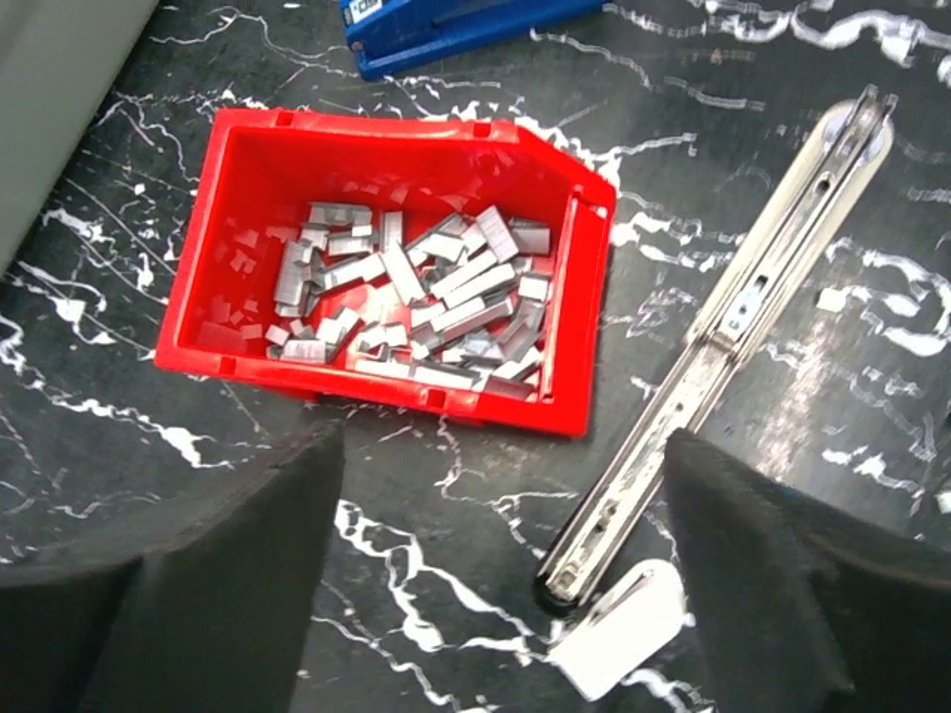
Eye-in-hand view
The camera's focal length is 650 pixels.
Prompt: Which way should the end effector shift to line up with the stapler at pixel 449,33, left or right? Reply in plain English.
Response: To bring the tool in line with the stapler at pixel 449,33, nudge it left.

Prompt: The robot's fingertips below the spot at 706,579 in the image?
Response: No.

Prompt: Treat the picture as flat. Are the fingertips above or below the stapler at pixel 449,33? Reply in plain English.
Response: The fingertips appear below the stapler at pixel 449,33 in the picture.

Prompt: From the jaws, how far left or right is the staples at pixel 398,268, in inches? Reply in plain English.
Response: To be in line with the staples at pixel 398,268, the fingertips should slide 2.2 inches left.

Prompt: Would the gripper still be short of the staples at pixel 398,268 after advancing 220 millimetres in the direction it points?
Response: No.

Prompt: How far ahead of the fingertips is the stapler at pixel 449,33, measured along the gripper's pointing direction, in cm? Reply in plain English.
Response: The approach-axis offset between the TCP and the stapler at pixel 449,33 is 28.6 centimetres.

